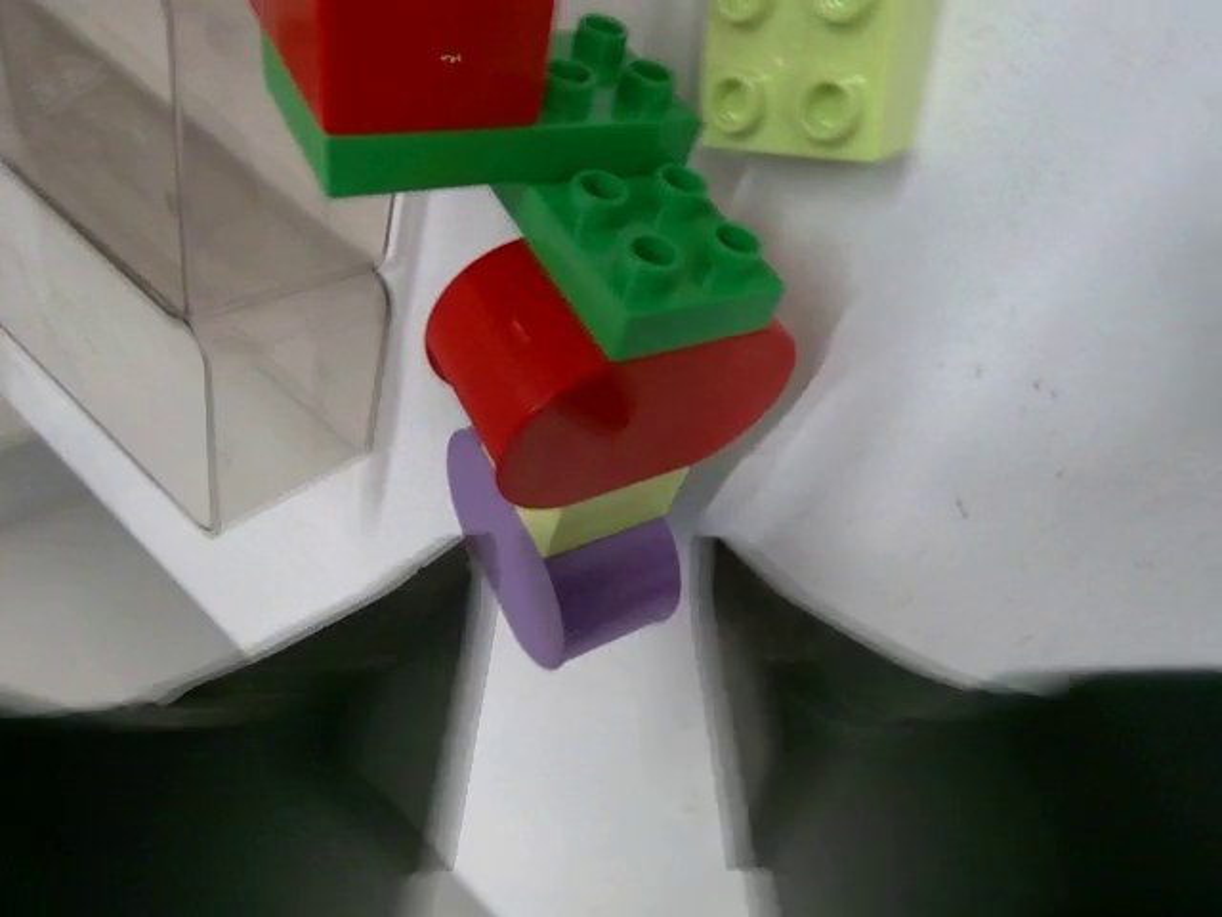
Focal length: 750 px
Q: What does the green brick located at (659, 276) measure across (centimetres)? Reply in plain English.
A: Approximately 3 cm.
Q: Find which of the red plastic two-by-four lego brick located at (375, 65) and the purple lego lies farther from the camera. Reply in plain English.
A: The purple lego, I'd say.
